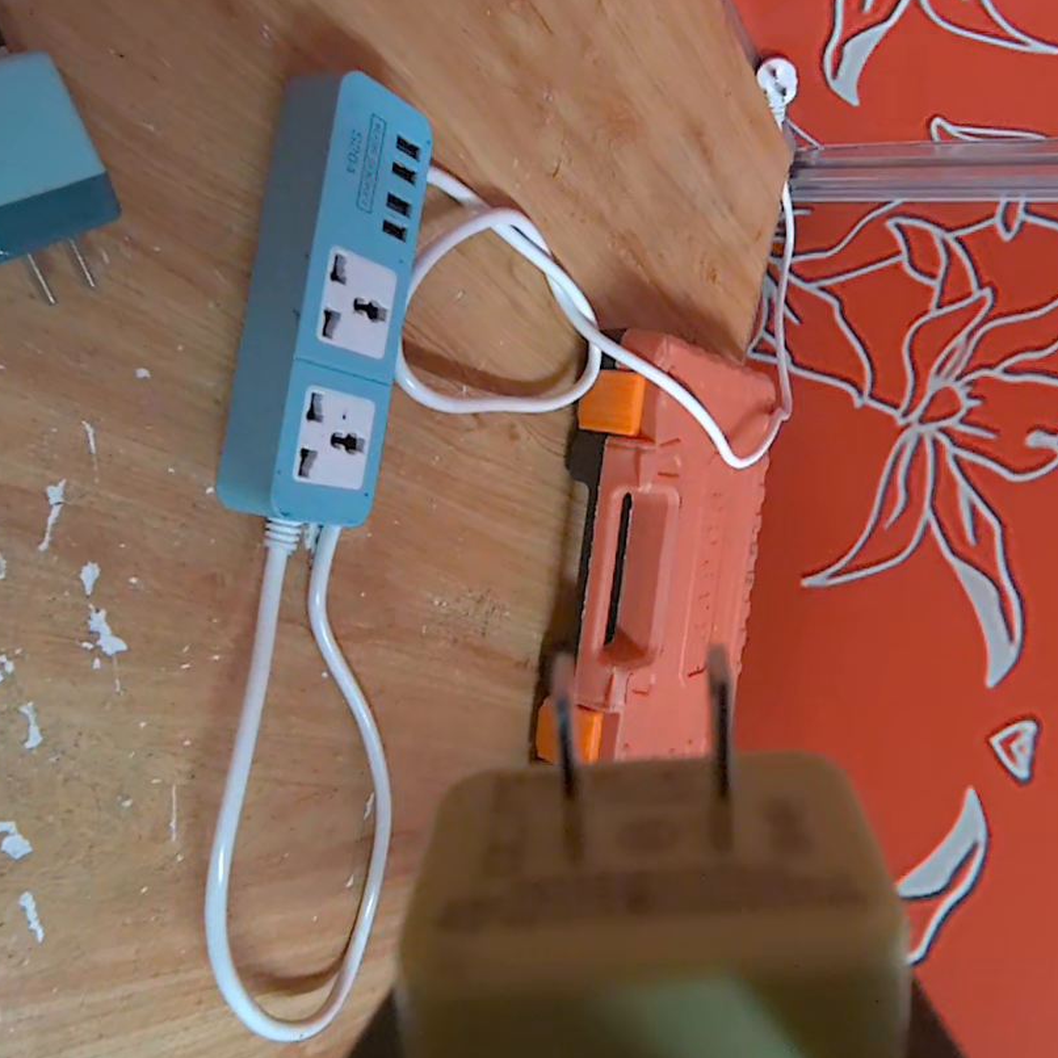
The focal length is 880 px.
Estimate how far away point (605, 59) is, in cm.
51.6
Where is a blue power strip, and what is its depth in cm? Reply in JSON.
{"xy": [309, 415], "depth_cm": 33.2}
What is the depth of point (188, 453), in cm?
32.0
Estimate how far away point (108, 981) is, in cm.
32.1
